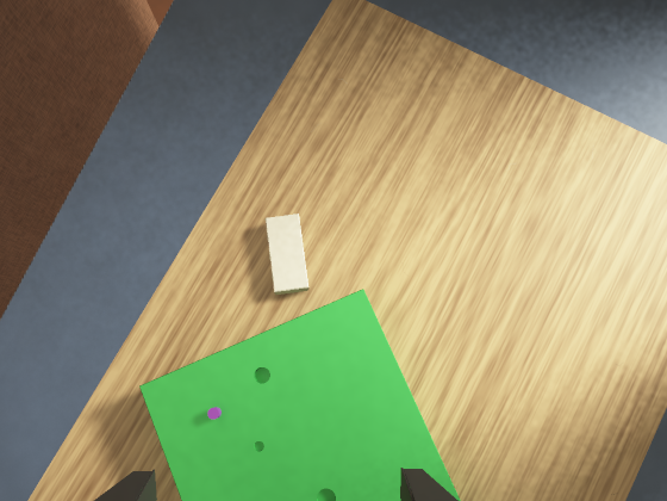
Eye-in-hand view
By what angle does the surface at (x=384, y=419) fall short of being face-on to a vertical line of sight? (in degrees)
0
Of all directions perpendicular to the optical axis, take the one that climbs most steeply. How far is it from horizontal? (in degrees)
14
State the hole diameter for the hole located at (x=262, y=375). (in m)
0.01
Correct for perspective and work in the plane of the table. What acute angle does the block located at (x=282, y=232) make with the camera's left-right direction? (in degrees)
82
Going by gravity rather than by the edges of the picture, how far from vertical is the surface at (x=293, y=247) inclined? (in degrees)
90
